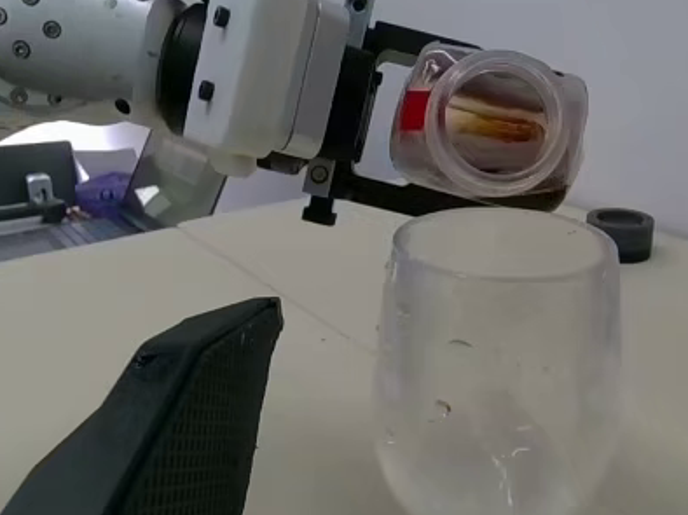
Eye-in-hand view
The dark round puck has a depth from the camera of 58.3 cm.
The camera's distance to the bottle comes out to 18.4 cm.
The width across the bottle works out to 5.2 cm.
